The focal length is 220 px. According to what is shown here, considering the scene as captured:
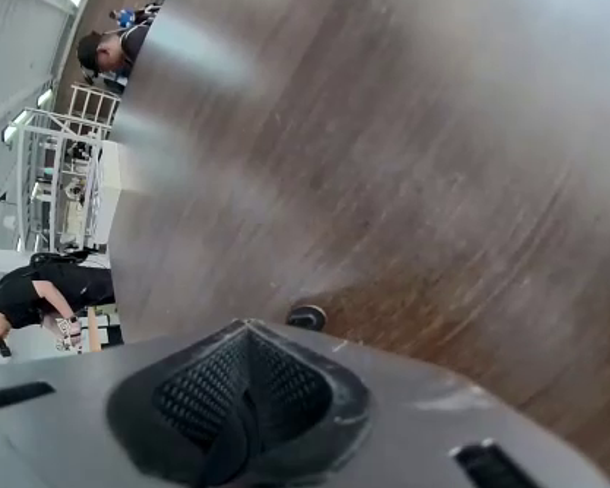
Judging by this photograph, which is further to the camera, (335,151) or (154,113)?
(154,113)

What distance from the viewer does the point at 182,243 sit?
0.213 metres

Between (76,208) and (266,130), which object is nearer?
(266,130)

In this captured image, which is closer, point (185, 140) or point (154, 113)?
point (185, 140)

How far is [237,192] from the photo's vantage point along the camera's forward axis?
0.558ft

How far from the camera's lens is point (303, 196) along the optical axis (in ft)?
0.454

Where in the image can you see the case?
[305, 319]

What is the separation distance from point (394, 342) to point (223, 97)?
251 millimetres

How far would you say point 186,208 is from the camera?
0.697ft

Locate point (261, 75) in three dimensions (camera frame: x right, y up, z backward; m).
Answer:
(-0.031, 0.149, -0.161)

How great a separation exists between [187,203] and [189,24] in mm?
388

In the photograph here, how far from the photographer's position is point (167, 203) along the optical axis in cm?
23.9

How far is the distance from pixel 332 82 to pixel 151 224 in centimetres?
28.5

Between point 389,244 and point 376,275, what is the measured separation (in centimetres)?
1.7

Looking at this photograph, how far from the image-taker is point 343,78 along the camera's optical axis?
0.122 metres

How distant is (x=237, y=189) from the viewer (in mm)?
170

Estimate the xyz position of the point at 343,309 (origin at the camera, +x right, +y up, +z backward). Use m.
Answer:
(0.021, -0.035, -0.122)

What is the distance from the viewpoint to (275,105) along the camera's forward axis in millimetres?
151
